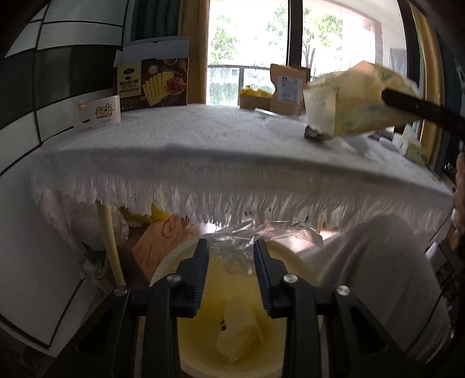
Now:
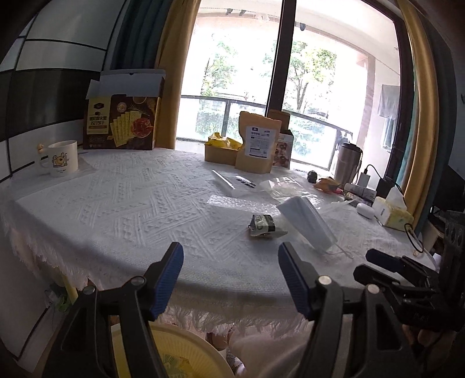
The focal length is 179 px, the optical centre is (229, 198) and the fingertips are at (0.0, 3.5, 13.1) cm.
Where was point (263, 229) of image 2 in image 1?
[318, 131]
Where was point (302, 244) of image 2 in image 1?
[347, 149]
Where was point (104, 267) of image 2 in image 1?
[192, 160]
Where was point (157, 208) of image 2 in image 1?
[223, 127]
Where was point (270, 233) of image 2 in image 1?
[323, 136]
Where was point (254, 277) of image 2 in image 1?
[324, 156]
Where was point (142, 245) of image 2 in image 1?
[226, 141]
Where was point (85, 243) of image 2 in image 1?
[166, 145]
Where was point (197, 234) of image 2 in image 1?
[268, 137]
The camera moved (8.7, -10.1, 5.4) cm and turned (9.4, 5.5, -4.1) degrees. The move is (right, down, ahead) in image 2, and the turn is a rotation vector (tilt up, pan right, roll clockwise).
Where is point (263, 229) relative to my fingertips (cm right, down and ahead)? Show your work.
In image 1: (318, 131)
Lens distortion: too large to triangulate
Depth by eye ≈ 24.2 cm
Right of the camera = (x − centre x) × depth ÷ focal length = (263 − 229) × 24.2 ÷ 179 = 4.6 cm
Down from the camera = (y − centre y) × depth ÷ focal length = (229 − 198) × 24.2 ÷ 179 = 4.2 cm
From the fingertips = (right, down, depth) − fingertips = (4.6, 4.2, 24.2) − (0.0, 3.5, 13.1) = (4.6, 0.7, 11.1) cm
Is that point where the fingertips would close? no
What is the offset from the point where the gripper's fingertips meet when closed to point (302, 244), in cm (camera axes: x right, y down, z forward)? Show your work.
In image 1: (347, 149)
Lens distortion: too large to triangulate
Depth by eye ≈ 25.3 cm
Right of the camera ≈ 11.2 cm
Down from the camera ≈ 7.1 cm
From the fingertips = (right, down, depth) − fingertips = (11.2, 7.1, 25.3) − (0.0, 3.5, 13.1) = (11.2, 3.6, 12.2) cm
Is that point where the fingertips would close? no
